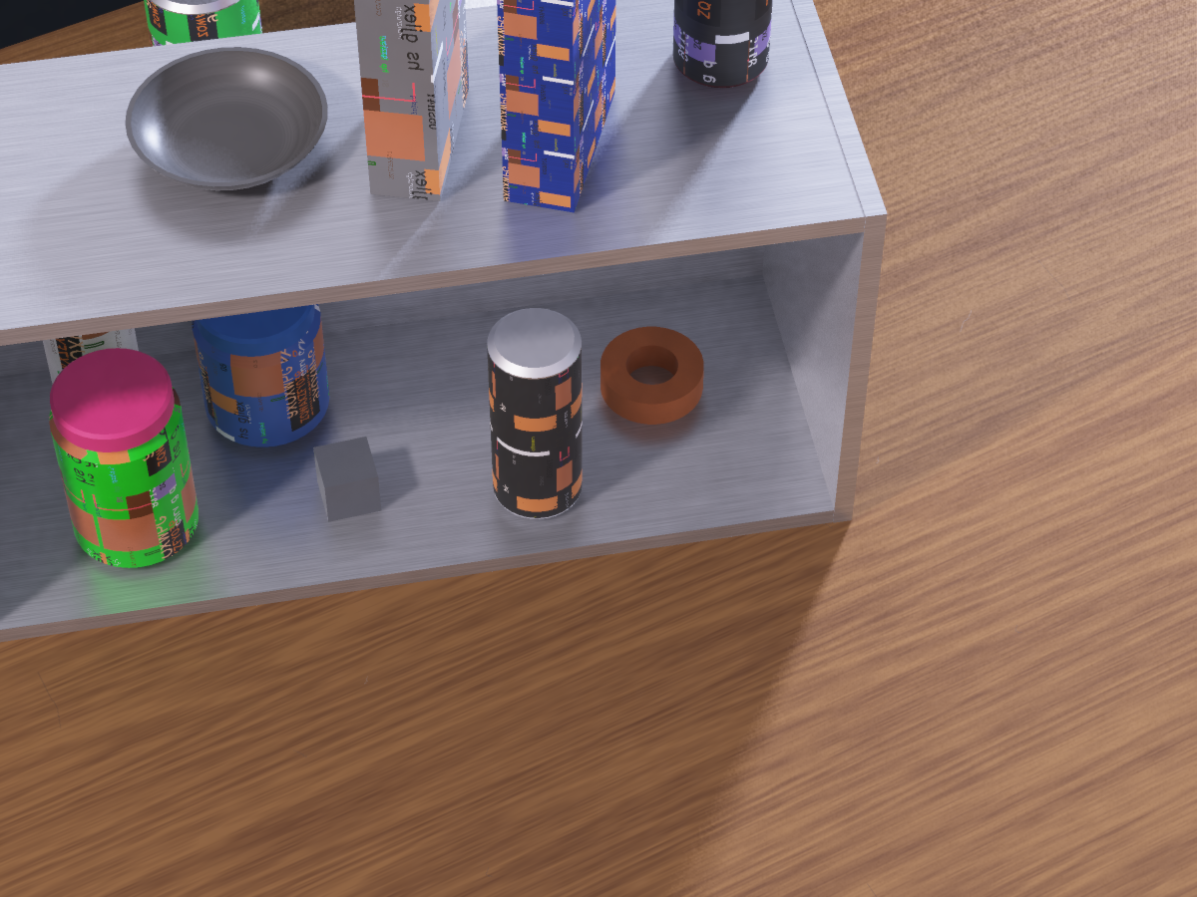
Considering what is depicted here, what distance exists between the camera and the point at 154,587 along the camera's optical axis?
1622mm

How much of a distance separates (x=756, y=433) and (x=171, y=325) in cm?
36.5

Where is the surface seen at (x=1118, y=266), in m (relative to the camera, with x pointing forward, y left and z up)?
(1.804, -0.335, 0.117)

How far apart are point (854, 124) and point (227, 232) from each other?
0.342 metres

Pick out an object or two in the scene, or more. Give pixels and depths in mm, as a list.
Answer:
- bowl (226, 118): 1511 mm
- block (347, 478): 1633 mm

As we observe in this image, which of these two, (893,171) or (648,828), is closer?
(648,828)

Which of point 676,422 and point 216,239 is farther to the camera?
point 676,422

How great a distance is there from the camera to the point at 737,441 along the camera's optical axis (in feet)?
5.557

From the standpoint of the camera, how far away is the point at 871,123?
1.888 m

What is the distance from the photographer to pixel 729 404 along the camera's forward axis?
1.713 metres

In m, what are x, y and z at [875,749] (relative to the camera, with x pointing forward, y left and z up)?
(1.565, -0.155, -0.169)

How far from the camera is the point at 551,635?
5.298 feet

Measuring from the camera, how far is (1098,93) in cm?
190.8

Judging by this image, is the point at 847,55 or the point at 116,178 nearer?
the point at 116,178

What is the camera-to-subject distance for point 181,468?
5.223 ft

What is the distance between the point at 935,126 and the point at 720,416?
308 millimetres

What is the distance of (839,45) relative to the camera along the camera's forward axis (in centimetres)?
193.8

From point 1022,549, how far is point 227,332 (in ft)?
1.587
